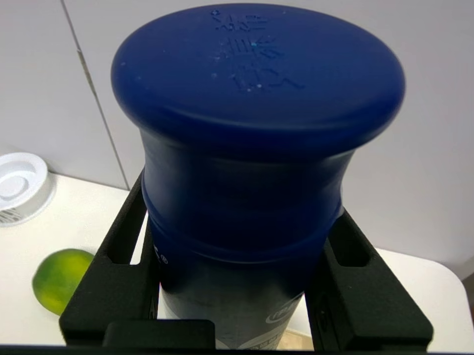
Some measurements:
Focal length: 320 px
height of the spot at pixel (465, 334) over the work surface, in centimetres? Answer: Its height is 0.0 centimeters.
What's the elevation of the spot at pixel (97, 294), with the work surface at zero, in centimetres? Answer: Its height is 27.2 centimeters.
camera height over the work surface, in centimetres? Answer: The camera is at 34.8 centimeters.
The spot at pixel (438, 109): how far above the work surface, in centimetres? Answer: It's 20.0 centimeters up.
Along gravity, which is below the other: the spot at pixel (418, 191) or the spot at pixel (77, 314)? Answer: It's the spot at pixel (418, 191).
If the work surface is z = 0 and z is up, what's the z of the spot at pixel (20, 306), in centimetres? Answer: Its height is 0.0 centimeters.
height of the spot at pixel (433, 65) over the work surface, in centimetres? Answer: Its height is 23.3 centimeters.
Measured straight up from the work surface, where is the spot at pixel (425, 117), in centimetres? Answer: Its height is 19.2 centimeters.
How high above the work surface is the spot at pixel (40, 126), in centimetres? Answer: It's 9.3 centimeters up.
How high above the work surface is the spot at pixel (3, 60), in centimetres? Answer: Its height is 18.5 centimeters.
